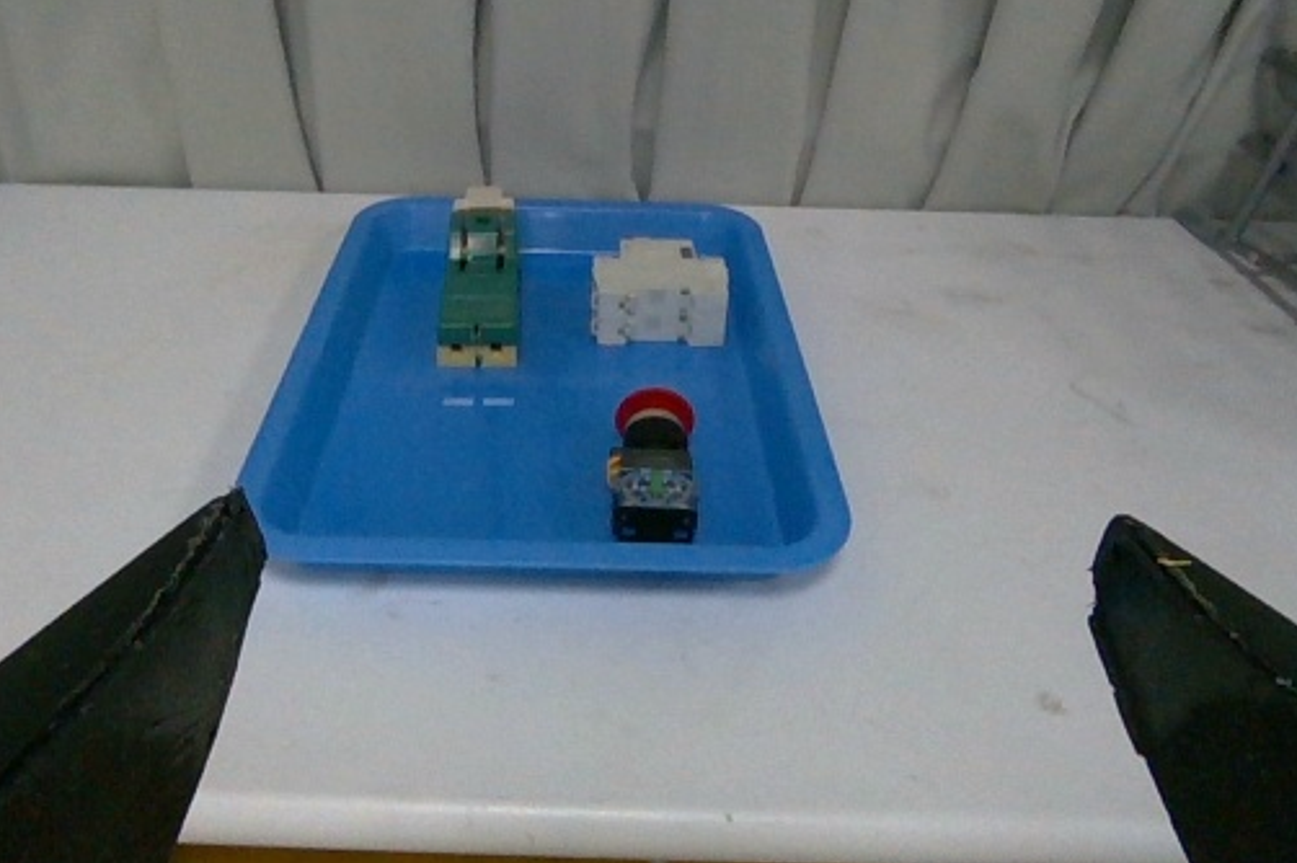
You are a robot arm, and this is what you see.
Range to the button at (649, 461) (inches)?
17.9 in
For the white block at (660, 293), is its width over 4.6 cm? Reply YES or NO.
YES
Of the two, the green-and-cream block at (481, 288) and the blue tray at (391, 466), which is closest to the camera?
the blue tray
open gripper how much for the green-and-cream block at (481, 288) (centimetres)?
4.5 cm
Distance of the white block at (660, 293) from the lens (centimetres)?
57.4 cm
